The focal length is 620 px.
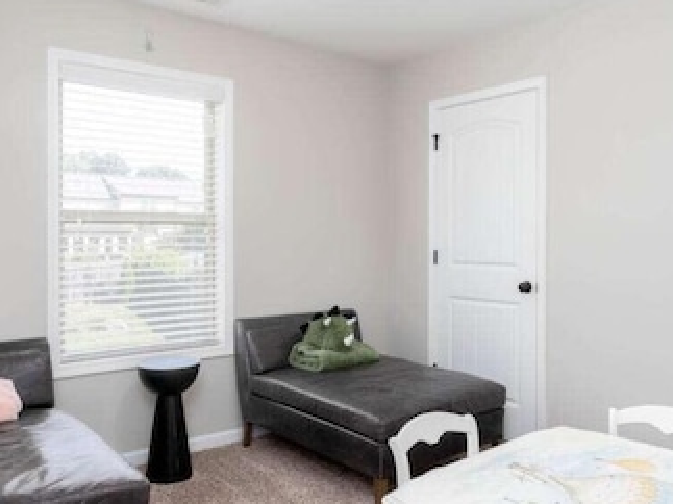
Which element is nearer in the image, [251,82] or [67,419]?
[67,419]

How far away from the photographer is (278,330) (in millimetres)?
3853

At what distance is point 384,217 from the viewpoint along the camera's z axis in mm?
4571

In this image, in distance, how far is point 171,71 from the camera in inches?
141

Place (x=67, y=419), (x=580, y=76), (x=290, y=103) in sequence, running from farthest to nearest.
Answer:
(x=290, y=103) → (x=580, y=76) → (x=67, y=419)

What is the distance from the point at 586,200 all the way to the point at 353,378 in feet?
5.29

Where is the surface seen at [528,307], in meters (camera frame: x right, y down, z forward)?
(1.14, 0.33, 3.63)

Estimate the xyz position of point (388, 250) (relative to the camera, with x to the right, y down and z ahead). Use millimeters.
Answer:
(394, -8, 4589)

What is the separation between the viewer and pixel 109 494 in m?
2.07

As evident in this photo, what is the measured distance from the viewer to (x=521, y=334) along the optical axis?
12.0 ft

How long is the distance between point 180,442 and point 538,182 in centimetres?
245

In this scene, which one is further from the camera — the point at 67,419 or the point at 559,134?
the point at 559,134

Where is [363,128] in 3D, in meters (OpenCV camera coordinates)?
(0.20, -0.89, 4.45)

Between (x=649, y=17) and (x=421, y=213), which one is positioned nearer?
(x=649, y=17)

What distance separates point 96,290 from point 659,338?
2927 millimetres

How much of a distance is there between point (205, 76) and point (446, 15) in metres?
1.44

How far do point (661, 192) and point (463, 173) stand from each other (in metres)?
1.28

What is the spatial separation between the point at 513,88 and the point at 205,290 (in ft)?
7.28

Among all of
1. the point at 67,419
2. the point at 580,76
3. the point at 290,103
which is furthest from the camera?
the point at 290,103

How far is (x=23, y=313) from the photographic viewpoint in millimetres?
3139

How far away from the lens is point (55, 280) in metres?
3.22

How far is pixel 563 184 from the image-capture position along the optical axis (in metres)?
3.44

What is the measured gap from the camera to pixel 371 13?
3515mm
